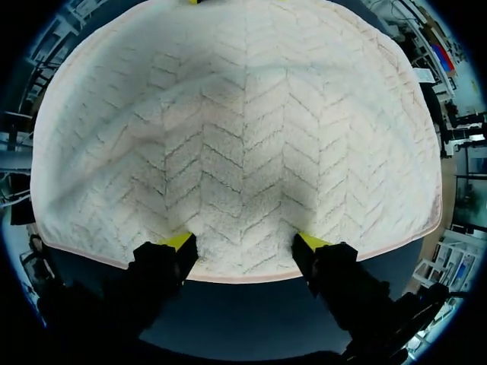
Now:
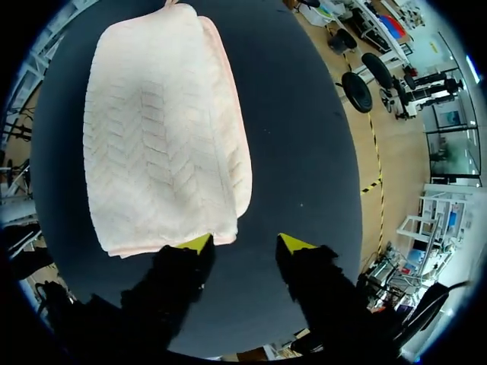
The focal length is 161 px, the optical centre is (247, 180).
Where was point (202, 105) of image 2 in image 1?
[318, 64]
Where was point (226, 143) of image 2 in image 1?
[350, 126]
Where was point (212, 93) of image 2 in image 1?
[329, 57]
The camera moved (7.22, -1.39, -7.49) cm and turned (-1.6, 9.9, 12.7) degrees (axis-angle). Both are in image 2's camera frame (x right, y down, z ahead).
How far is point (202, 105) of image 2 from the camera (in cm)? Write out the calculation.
In image 1: (318, 64)
Lens distortion: too large to triangulate
Depth by eye: about 17.3 cm
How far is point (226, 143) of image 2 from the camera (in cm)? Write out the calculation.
In image 1: (350, 126)
Lens distortion: too large to triangulate
Depth by eye: about 18.1 cm
